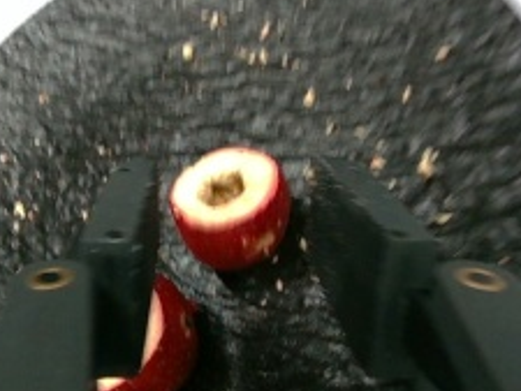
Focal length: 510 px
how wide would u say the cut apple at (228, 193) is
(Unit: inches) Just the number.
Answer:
1.1
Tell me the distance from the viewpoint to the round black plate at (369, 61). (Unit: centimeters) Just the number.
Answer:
13.4
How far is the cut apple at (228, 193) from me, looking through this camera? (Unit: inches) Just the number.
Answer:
4.8
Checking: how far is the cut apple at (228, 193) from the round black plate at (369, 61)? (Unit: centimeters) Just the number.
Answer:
5.3
